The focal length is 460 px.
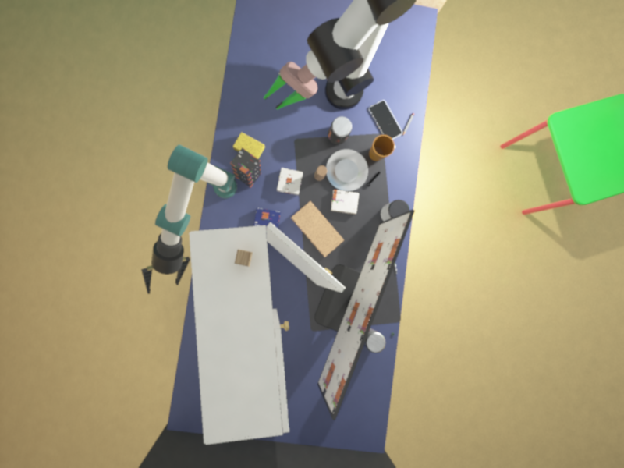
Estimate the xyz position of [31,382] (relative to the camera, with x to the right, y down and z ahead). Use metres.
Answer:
(-1.349, 0.715, 2.220)

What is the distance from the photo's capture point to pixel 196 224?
7.716ft

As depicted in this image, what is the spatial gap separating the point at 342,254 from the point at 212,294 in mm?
669

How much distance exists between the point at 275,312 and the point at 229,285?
0.426 metres

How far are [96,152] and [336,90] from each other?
1.384 meters

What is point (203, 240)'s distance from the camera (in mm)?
1053

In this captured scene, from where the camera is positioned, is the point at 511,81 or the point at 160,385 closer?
the point at 160,385

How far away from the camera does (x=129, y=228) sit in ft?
7.607

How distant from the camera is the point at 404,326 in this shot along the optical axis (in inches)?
94.99

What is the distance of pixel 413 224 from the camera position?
8.070ft

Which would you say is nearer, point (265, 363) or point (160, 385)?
point (265, 363)

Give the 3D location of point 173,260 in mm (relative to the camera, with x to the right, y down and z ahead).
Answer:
(-365, 69, 1215)

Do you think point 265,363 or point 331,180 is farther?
point 331,180

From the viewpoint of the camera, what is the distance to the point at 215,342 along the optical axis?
1.038 meters

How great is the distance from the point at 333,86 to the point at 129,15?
1424mm

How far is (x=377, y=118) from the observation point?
5.465 feet

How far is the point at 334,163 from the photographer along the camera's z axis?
1636 millimetres
